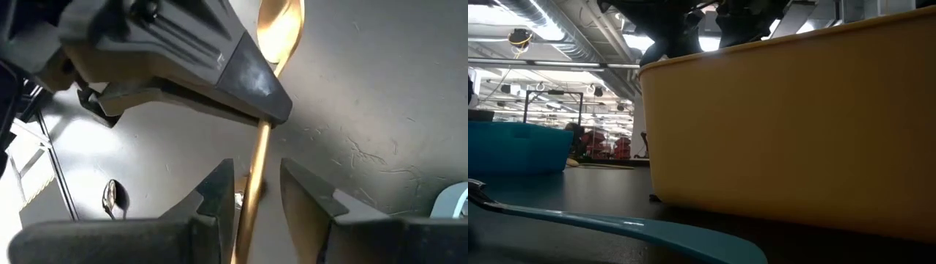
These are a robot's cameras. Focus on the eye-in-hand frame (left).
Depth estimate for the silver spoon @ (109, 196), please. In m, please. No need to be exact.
0.39 m from the camera.
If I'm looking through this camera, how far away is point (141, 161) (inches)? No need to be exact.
That's 15 in.
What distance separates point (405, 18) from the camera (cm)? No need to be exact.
25 cm.
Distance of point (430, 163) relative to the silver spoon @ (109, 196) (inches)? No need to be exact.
Looks like 17 in.
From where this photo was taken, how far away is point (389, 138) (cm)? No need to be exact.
About 25 cm from the camera.
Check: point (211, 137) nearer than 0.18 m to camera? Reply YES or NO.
NO
